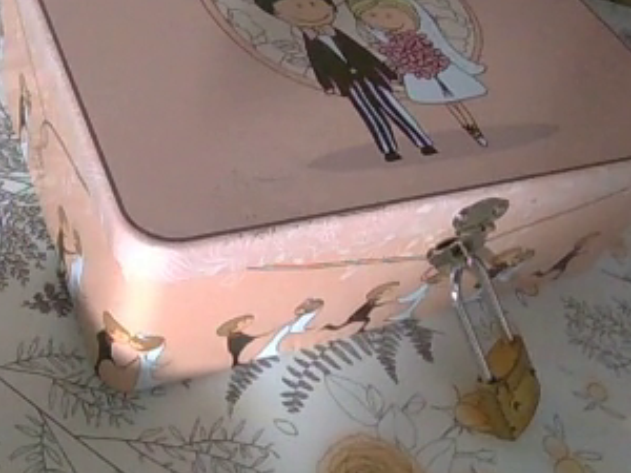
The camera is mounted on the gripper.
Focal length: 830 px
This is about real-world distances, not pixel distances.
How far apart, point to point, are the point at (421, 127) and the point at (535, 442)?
Around 13.4 centimetres.
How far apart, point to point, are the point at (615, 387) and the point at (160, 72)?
Around 23.3 centimetres.
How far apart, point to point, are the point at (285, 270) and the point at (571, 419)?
Around 15.5 centimetres.
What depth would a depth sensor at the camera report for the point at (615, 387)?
Maybe 36.4 centimetres.
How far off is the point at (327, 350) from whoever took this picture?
Maybe 32.2 centimetres.
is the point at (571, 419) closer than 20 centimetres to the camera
Nope.
